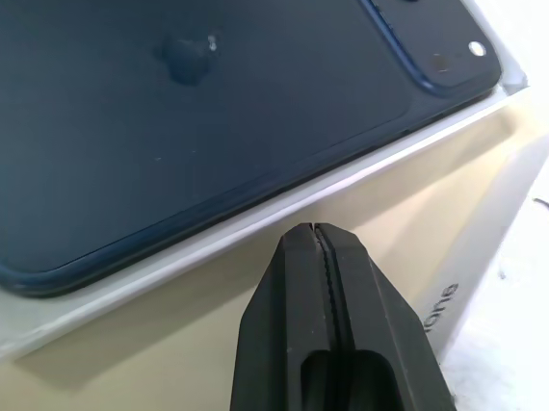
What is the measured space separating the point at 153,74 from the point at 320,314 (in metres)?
0.068

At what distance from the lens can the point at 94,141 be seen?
8.4cm

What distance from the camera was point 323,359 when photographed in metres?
0.057

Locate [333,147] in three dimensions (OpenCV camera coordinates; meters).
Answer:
(0.016, -0.015, 0.101)

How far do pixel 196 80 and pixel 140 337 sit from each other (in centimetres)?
6.7

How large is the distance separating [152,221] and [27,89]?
0.133 feet

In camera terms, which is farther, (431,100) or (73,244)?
(431,100)

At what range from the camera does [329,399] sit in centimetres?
6.0

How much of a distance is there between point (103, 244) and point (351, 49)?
8.9cm

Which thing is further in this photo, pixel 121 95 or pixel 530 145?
pixel 530 145

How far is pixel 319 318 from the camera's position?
0.062m

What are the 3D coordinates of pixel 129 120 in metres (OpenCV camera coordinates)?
(-0.033, -0.019, 0.086)

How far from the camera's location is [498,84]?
14.5 cm

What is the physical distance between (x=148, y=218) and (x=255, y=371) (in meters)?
0.040

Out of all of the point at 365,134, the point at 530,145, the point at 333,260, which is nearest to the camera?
the point at 333,260

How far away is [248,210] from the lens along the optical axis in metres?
0.094

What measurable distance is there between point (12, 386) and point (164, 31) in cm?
9.3

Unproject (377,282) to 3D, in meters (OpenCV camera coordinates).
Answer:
(0.019, 0.014, 0.070)

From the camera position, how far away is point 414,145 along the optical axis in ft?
0.397

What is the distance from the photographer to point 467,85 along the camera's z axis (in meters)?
0.131

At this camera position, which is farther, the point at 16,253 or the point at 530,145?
the point at 530,145

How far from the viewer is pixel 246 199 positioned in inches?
3.51

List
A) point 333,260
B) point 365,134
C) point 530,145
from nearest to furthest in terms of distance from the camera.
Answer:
1. point 333,260
2. point 365,134
3. point 530,145
